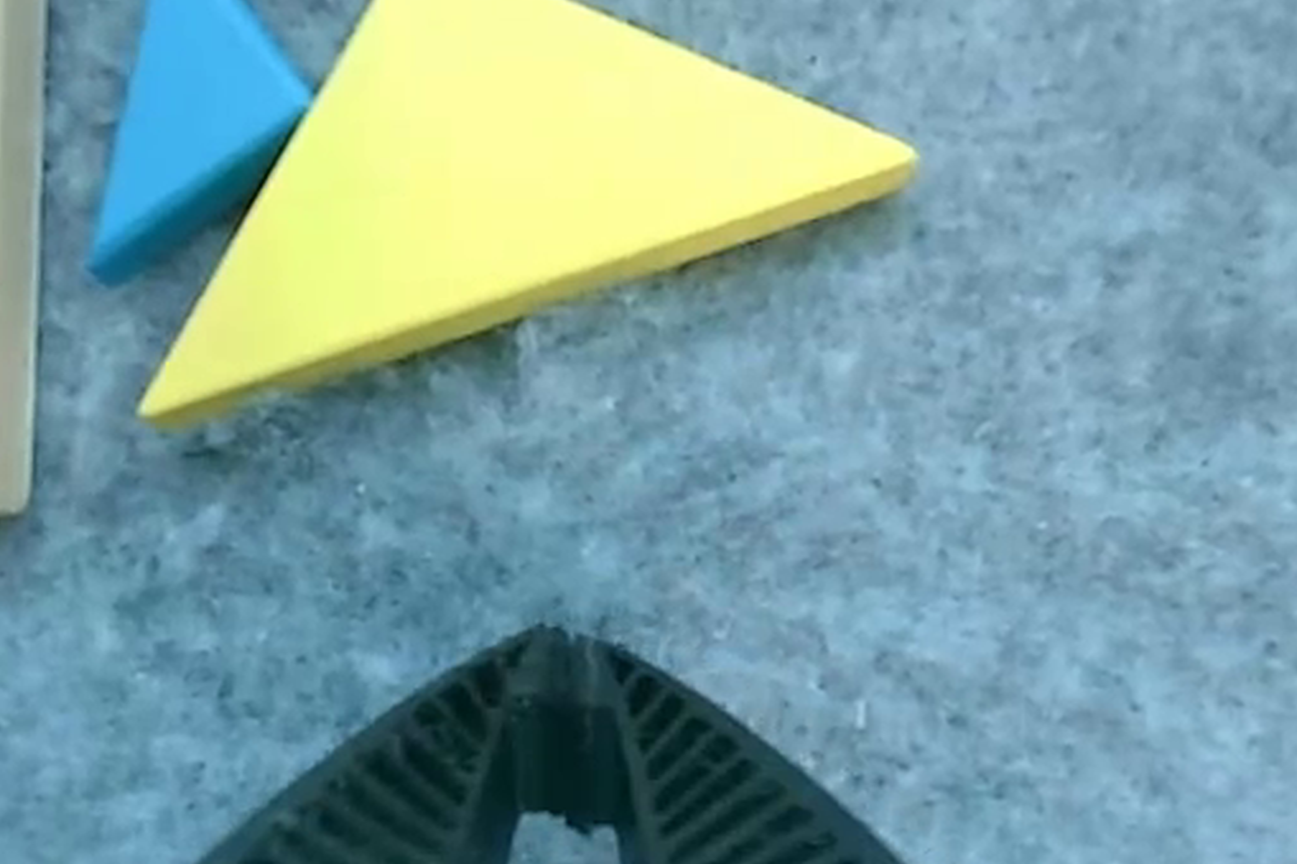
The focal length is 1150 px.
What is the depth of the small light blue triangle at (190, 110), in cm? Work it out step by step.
Actual size ≈ 2.0 cm
Opposite edges: (126, 96), (288, 132)
Size in pixels = √((288 − 126)² + (132 − 96)²) = 166 px
Depth = focal length × actual size ÷ size in pixels = 1150 × 2.0 ÷ 166 = 13.9 cm
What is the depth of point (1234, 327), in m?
0.133
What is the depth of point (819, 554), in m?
0.133
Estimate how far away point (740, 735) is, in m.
0.107
